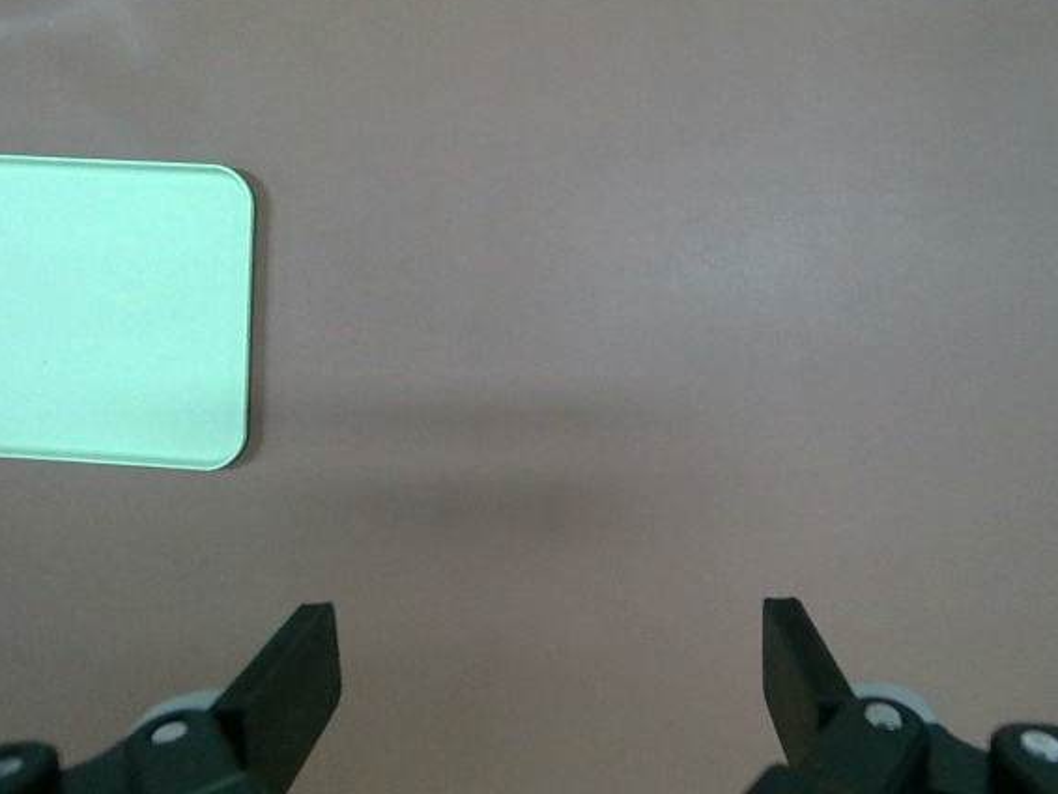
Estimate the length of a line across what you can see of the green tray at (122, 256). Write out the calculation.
Real span ≈ 26.4 cm
Opposite edges: (117, 462), (126, 163)
Span in the image = √((126 - 117)² + (462 - 163)²) = 299 px
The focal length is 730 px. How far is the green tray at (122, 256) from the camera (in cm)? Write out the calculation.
Distance from the camera = focal length · real span / span in the image = 730 · 26.4 / 299 = 64.5 cm
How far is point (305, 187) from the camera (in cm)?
62.3
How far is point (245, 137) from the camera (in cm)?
62.4
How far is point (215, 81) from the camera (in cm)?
62.3
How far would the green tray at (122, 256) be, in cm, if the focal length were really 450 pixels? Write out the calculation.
Distance from the camera = focal length · real span / span in the image = 450 · 26.4 / 299 = 39.7 cm
